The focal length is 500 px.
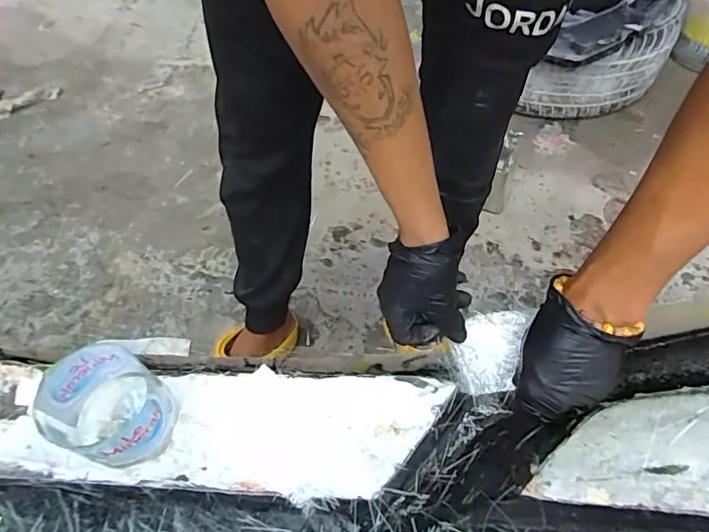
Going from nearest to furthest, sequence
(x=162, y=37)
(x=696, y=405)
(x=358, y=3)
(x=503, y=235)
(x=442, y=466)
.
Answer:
(x=358, y=3), (x=696, y=405), (x=442, y=466), (x=503, y=235), (x=162, y=37)

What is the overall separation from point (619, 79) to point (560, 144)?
204 millimetres

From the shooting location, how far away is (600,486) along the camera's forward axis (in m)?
0.378

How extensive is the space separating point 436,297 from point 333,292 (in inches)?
21.15

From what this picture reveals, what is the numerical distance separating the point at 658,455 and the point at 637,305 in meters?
0.112

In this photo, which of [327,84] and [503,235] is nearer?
[327,84]

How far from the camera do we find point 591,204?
1125mm

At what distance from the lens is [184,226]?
1.087 metres

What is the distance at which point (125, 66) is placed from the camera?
1489 millimetres

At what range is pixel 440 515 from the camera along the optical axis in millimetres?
476

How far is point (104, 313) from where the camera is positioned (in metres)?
0.954

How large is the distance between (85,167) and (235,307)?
596mm

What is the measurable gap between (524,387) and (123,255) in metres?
0.884

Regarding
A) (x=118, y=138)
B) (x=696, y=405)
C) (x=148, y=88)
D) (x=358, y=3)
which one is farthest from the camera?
(x=148, y=88)

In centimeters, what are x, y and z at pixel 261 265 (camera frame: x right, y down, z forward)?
(-13.3, 0.0, 71.0)

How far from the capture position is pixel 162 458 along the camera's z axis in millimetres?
473

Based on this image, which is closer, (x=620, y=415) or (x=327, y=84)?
(x=327, y=84)

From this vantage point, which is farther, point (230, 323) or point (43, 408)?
point (230, 323)

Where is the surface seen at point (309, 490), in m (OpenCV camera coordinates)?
(-0.040, 0.200, 0.446)

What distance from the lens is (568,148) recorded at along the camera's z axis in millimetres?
1253

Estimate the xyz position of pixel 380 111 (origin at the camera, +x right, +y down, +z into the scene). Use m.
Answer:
(0.018, -0.108, 0.352)

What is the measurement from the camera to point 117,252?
1.050 meters

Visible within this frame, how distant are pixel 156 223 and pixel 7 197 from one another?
385 millimetres
